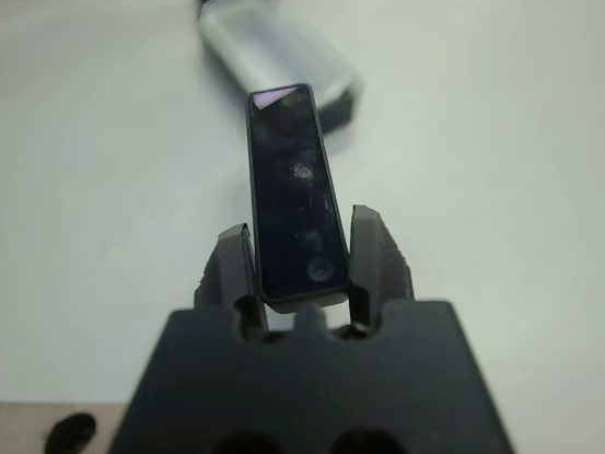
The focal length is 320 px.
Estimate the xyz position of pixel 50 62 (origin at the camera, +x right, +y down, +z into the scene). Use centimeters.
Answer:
(-16.4, -10.7, 21.8)

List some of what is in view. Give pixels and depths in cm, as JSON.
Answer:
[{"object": "box", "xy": [276, 49], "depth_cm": 18.2}]

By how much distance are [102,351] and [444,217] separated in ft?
0.522

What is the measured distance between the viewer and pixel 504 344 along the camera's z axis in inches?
4.89

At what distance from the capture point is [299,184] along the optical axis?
111 millimetres

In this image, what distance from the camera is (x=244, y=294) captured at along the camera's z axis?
77 mm

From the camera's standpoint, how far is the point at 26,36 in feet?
0.769

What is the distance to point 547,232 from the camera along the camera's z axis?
14.6cm

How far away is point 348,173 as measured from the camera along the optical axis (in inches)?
6.57

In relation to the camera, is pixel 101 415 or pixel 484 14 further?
pixel 484 14

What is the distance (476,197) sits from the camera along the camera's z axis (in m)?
0.156

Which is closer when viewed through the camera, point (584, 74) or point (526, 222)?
point (526, 222)

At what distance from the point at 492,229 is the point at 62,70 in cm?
27.0

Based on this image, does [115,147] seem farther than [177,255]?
Yes

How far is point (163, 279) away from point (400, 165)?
127mm

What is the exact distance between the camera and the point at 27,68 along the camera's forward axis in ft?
0.712

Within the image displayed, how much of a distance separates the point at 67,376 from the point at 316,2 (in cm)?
26.8

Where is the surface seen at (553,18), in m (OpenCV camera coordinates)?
(0.179, -0.149, 0.222)
